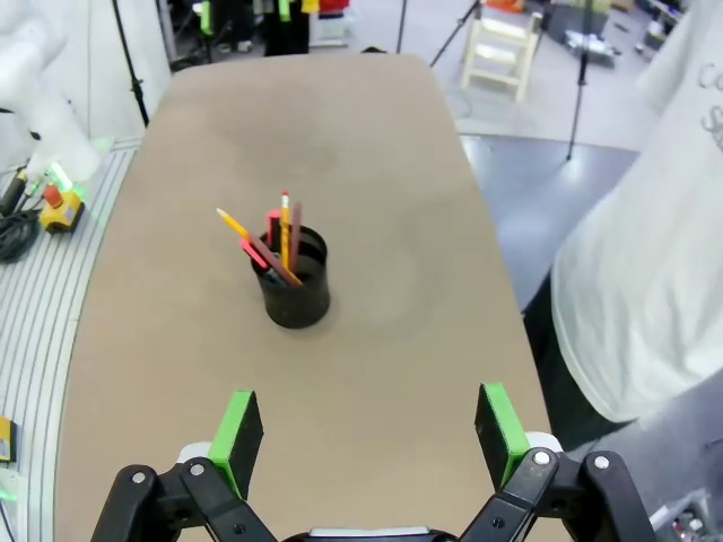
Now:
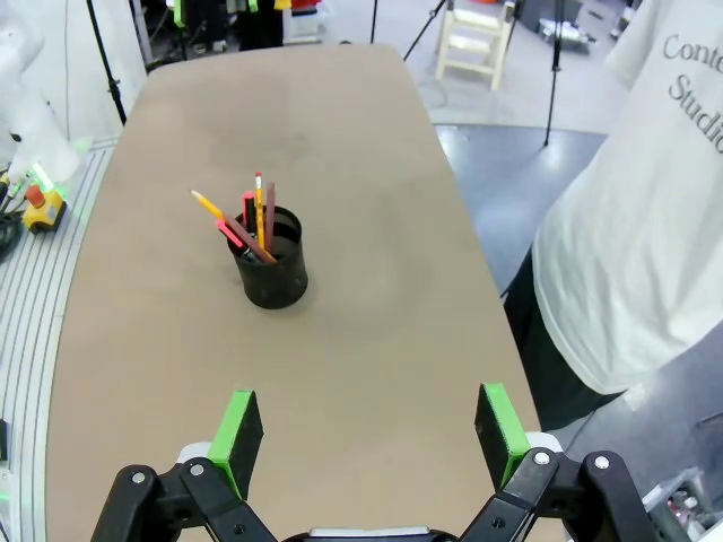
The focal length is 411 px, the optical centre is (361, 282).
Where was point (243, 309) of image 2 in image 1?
[263, 327]
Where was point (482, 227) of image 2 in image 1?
[504, 239]
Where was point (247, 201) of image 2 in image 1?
[273, 220]
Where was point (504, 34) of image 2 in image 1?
[531, 45]
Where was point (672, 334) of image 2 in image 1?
[688, 368]
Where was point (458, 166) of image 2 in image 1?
[481, 177]
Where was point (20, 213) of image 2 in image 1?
[37, 212]
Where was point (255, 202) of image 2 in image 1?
[281, 221]
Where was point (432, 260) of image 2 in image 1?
[457, 283]
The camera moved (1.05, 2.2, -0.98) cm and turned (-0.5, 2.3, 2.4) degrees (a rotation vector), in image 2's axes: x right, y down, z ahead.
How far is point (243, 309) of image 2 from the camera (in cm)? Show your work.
Match in image 1: (263, 327)
Lens distortion: small
Corrected for the turn = (263, 327) rotated by (0.5, -2.3, -2.4) degrees = (247, 328)
Disparity in y = 328 - 309 = 19 px
Pixels from centre = 328 - 282 = 46 px
Depth = (focal length · move down - pixels from centre · move ahead) / disparity = (411 · 2.2 - 46 · (-0.98)) / 19 = (904.2 - (-45.08)) / 19 = 949.28 / 19 = 50.0 cm
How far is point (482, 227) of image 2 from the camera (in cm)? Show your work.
Match in image 1: (504, 239)
Lens distortion: small
Corrected for the turn = (504, 239) rotated by (0.5, -2.3, -2.4) degrees = (484, 230)
Disparity in y = 230 - 227 = 3 px, too small to triangulate
Estimated depth ≈ 181.0 cm
